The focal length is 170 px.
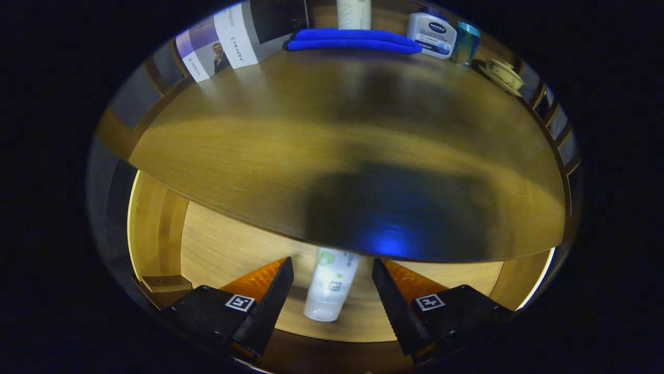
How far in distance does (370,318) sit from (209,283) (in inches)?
8.34

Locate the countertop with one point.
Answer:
(332, 151)

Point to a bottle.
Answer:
[431,35]

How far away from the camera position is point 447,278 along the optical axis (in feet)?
0.467

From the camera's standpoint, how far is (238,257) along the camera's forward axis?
0.528ft

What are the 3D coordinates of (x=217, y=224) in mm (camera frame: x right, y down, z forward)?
(-148, 44, 172)

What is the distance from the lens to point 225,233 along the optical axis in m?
0.169

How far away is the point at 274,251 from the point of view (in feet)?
0.532

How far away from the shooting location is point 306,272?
0.506 ft

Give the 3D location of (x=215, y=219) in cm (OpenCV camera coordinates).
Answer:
(-15.3, 3.8, 17.4)

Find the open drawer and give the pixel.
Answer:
[228, 244]

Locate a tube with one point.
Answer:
(331, 284)

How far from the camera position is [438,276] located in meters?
0.143

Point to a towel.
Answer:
(353, 40)

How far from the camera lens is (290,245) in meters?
0.163

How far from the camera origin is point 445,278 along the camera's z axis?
14.2 cm
